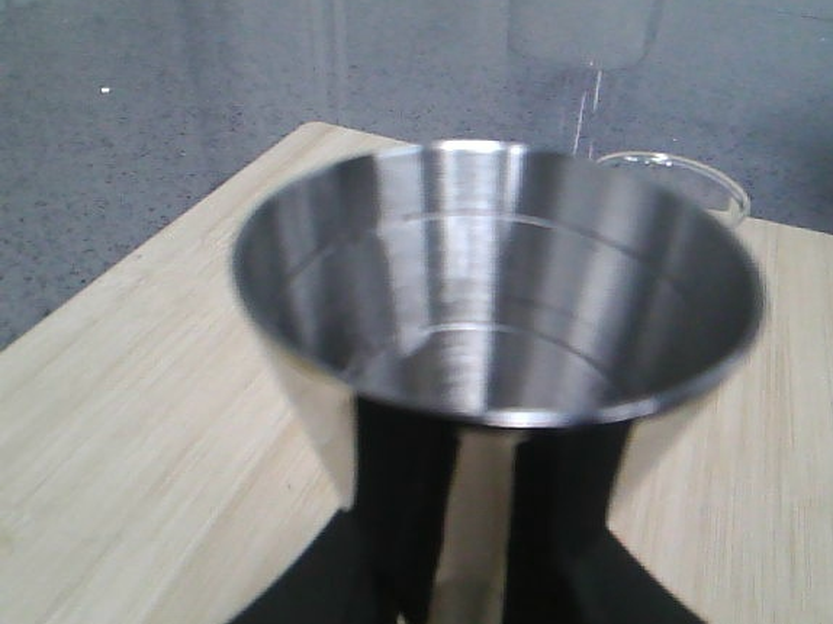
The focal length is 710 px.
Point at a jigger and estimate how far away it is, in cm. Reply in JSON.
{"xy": [472, 309], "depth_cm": 10.6}
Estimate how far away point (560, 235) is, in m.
0.100
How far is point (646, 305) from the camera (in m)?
0.094
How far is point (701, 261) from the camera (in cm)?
8.5
